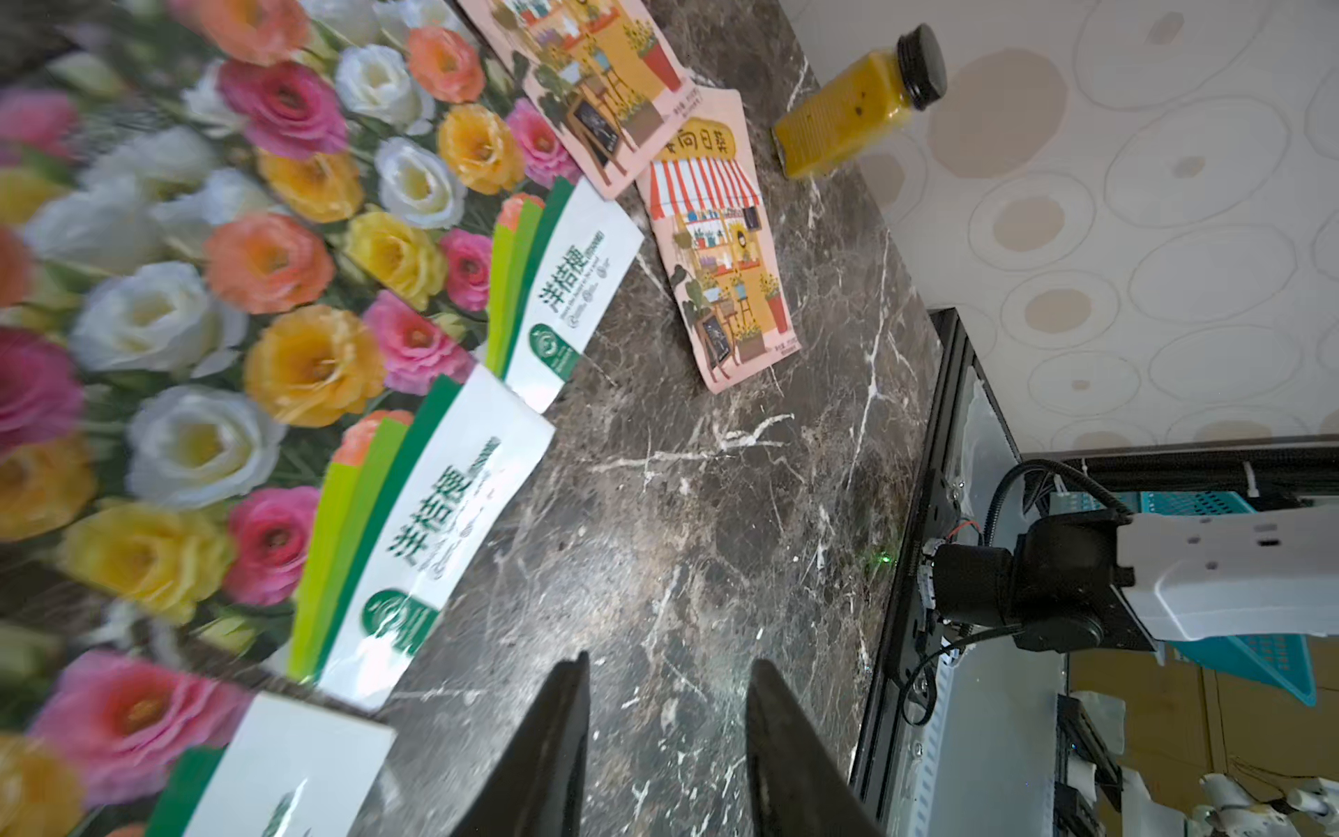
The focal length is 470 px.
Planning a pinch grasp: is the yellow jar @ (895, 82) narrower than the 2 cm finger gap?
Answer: no
